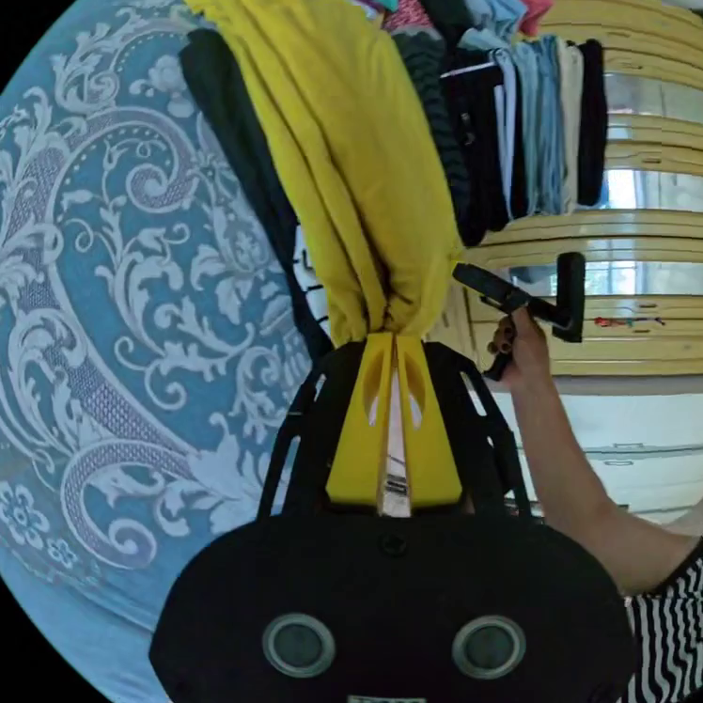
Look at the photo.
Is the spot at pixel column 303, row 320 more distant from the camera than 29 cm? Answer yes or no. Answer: no
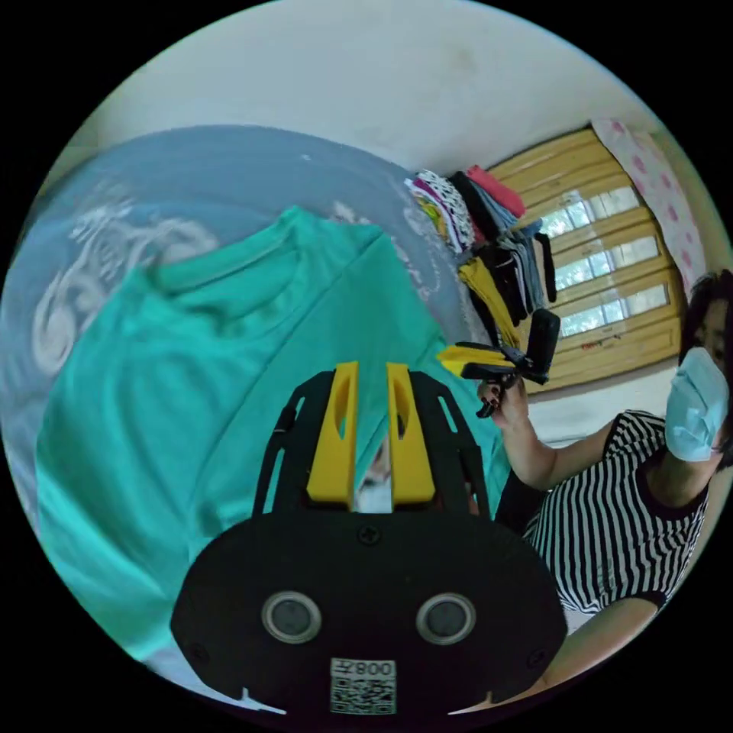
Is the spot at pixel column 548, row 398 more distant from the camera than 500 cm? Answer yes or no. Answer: no
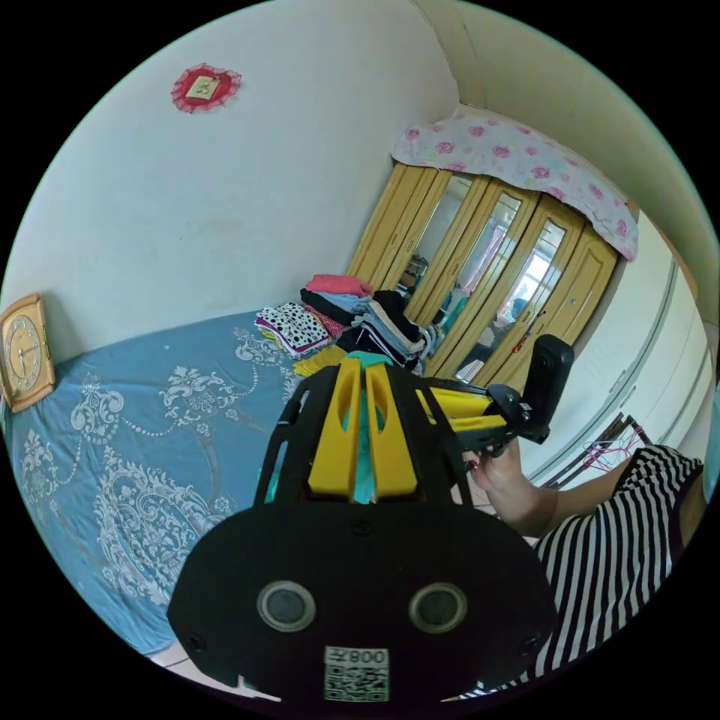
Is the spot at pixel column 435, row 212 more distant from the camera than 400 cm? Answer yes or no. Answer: no
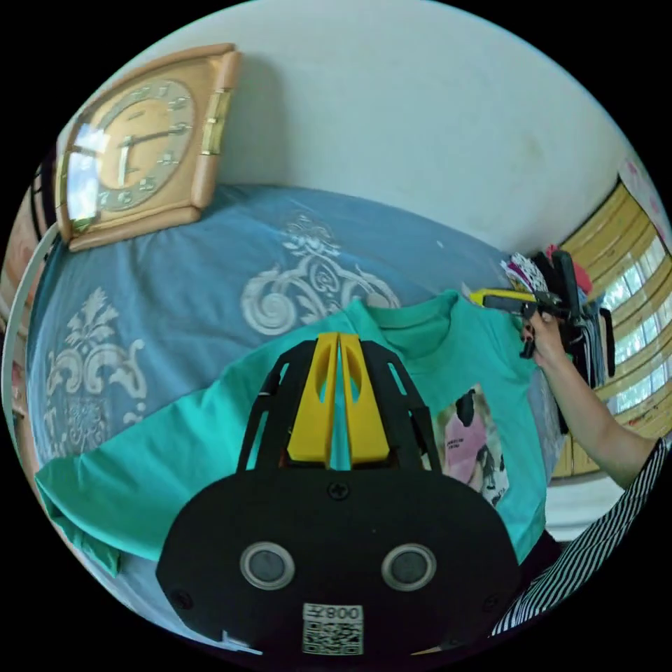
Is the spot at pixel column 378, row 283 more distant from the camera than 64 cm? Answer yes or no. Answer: no
